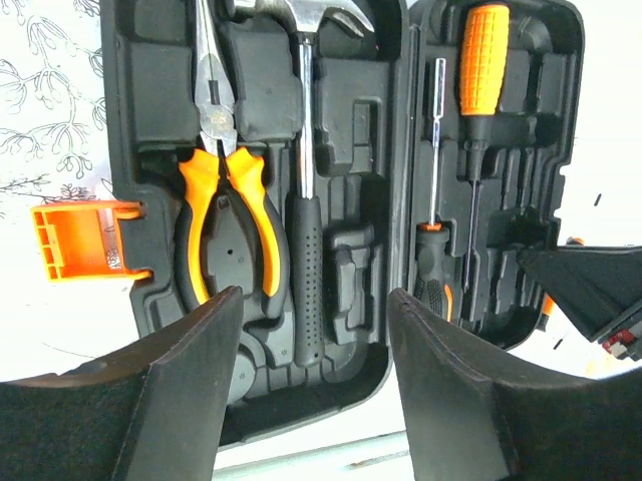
**Question:** Suppose the orange-handled screwdriver at pixel (485,52) is centered in the frame; which way should the camera turn to center the pliers at pixel (215,100) instead, left or right?
**Answer:** left

**Question:** Rotating the picture 90 degrees counterclockwise, which would sit farther left, the pliers at pixel (215,100) or the hammer at pixel (302,15)?
**Answer:** the hammer

**Question:** Would the test x < width / 2 evaluate to true for the orange-handled screwdriver at pixel (485,52)?
**Answer:** no

**Question:** If you pan a magnifier downward starting at the photo's top edge, which of the hammer at pixel (302,15) or the pliers at pixel (215,100) does it pass over first?
**Answer:** the hammer

